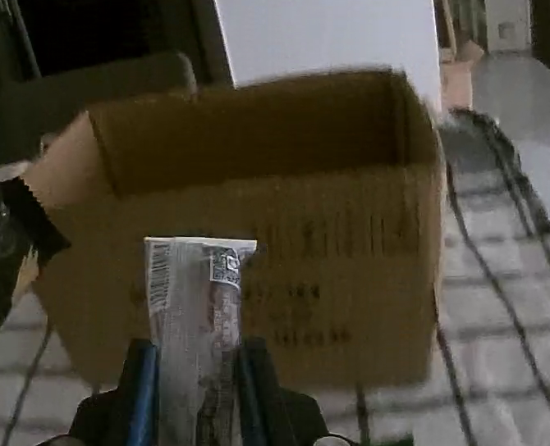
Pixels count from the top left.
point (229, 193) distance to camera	0.218m
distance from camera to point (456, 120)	0.569m
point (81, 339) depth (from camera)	0.290m
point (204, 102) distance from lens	0.344m
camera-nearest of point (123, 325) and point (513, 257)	point (123, 325)
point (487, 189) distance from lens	0.453m
